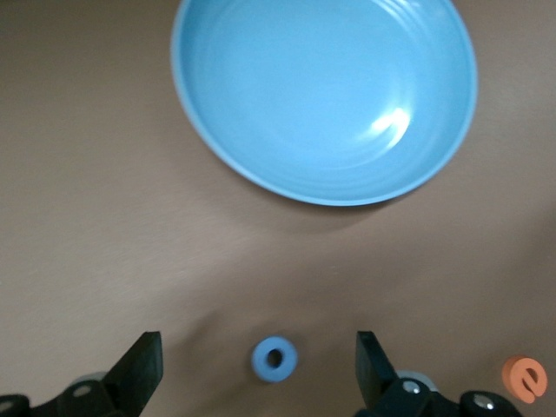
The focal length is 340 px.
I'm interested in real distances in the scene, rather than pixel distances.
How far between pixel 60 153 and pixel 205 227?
10.2 centimetres

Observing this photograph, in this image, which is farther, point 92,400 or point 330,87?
point 330,87

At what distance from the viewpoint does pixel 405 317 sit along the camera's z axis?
0.217 metres

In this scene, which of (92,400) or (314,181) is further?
(314,181)

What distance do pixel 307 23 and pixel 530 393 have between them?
11.46 inches

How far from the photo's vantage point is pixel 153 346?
0.464 feet

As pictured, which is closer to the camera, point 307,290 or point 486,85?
point 307,290

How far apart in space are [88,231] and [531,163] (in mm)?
312

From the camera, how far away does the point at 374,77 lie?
0.242 m

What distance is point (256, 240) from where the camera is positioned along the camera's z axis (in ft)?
0.705

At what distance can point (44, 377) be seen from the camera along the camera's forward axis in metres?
0.187

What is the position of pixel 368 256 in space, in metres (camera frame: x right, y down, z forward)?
(0.058, 0.029, 0.222)

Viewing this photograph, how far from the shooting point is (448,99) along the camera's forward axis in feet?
0.762

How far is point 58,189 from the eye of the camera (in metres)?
0.206

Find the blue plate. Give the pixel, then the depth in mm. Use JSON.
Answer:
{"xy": [326, 96], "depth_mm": 236}

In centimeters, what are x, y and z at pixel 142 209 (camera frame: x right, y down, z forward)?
(-8.6, -0.2, 21.0)

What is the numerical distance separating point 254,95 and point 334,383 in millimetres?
193

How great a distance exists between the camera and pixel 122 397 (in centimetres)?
11.4
